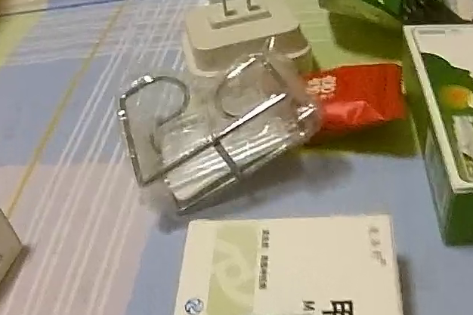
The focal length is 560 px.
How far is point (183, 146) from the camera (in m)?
0.234
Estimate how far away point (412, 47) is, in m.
0.250
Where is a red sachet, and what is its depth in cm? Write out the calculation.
Pixel: (359, 97)
Edge pixels: (321, 105), (401, 85)
Size in the image = sqrt((401 - 321)^2 + (105 - 85)^2) = 82 px
Real size: about 3.8 cm
Depth = focal length * real size / size in the image = 560 * 3.8 / 82 = 26.0 cm
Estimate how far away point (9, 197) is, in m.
0.252
